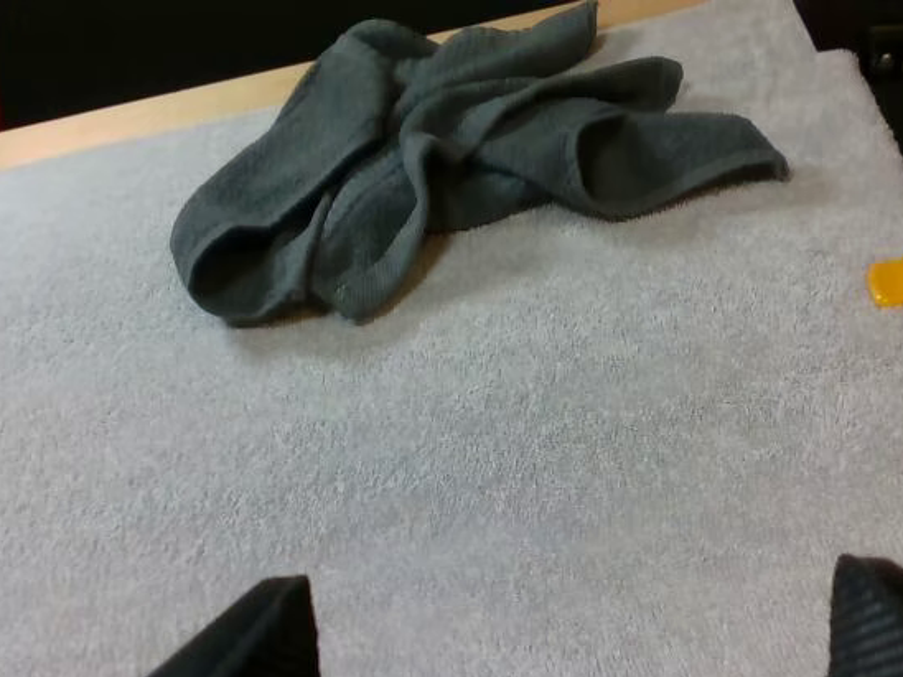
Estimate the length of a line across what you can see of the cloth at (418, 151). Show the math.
Physical span ≈ 29.9 cm
Edges: (172, 235), (678, 64)
Span in the image = √((678 - 172)² + (235 - 64)²) = 534 px
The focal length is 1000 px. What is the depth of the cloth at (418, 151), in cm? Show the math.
Depth = focal length · physical span / span in the image = 1000 · 29.9 / 534 = 56.0 cm
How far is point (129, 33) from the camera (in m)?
1.170
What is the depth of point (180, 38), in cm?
116.2
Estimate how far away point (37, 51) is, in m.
1.210
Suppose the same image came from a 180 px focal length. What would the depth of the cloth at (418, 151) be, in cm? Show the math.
Depth = focal length · physical span / span in the image = 180 · 29.9 / 534 = 10.1 cm
